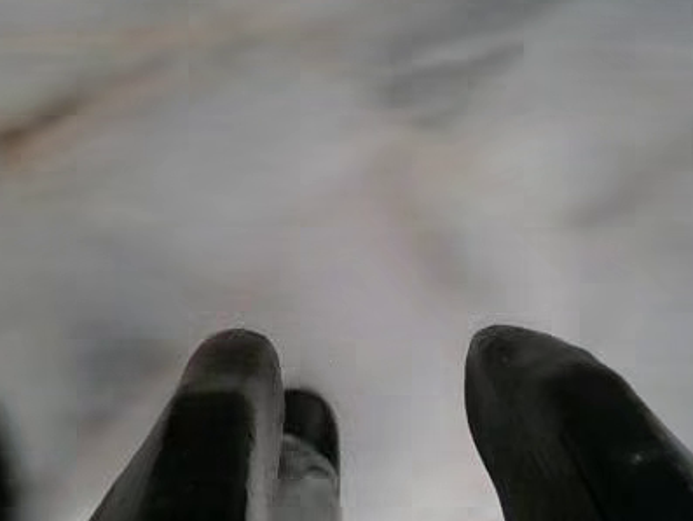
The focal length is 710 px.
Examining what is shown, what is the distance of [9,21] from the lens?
0.721 metres

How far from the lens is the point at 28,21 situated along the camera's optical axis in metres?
0.721

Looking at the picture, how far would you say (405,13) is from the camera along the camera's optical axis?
755mm

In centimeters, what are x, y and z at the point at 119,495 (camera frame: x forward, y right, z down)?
(6.6, -2.2, 2.3)

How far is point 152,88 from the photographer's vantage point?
71.7 cm

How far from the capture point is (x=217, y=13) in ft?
2.410

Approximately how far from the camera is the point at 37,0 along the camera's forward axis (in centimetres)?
72.4

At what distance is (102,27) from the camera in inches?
28.47

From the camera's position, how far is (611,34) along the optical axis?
2.572 ft

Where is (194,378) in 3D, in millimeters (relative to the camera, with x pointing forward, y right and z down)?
(87, -19, 15)

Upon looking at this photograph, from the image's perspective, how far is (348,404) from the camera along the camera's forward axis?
2.174 ft
